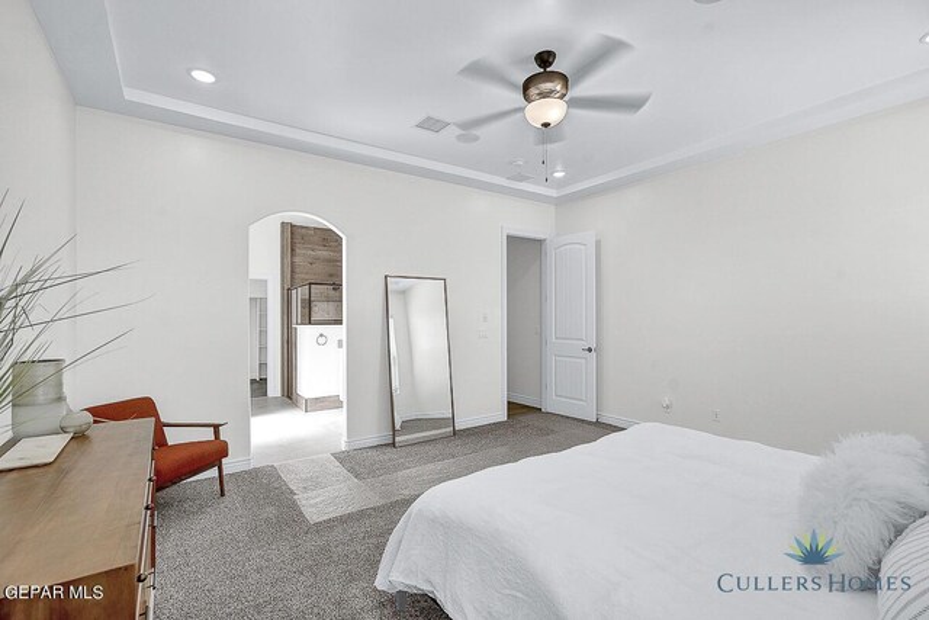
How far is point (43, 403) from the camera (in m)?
1.668
